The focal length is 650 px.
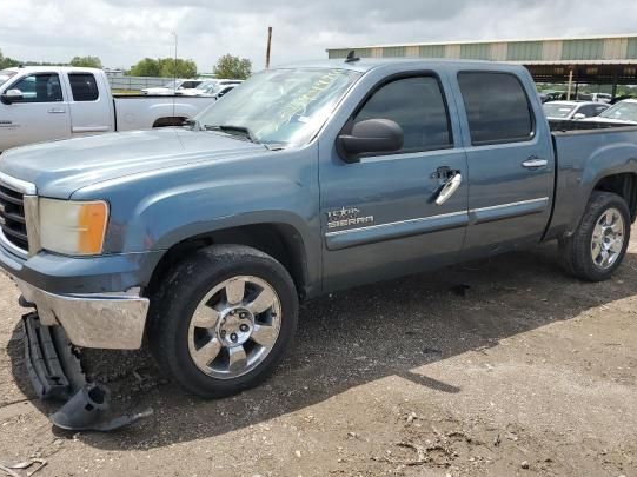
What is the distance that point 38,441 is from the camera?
314 centimetres

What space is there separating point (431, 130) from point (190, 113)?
881cm

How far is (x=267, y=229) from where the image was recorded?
3.75 meters

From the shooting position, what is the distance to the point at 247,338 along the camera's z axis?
11.7ft

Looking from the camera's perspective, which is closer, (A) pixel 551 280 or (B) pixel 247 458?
(B) pixel 247 458

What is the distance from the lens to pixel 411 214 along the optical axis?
4.15 metres

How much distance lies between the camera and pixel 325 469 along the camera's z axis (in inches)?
117

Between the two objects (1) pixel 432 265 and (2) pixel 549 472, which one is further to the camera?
(1) pixel 432 265

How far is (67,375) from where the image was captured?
3632 millimetres

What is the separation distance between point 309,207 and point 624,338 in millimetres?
2532

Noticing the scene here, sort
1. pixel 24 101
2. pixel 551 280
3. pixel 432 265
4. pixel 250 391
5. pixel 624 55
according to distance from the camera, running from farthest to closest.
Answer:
1. pixel 624 55
2. pixel 24 101
3. pixel 551 280
4. pixel 432 265
5. pixel 250 391

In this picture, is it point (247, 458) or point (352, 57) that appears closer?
point (247, 458)

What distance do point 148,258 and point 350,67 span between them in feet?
6.25

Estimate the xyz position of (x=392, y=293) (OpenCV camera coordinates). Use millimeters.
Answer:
(598, 445, 5275)

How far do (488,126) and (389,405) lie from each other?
2214 mm

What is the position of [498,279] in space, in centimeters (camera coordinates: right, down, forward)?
(160, 37, 579)

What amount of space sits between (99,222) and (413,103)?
7.24 feet

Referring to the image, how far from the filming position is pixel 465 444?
10.5 feet

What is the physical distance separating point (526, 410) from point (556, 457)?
1.42 feet

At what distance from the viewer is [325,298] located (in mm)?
5124

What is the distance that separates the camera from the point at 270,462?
3016 mm

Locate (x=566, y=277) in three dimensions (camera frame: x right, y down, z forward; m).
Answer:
(2.24, 0.35, 5.87)

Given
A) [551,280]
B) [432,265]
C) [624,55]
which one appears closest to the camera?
[432,265]
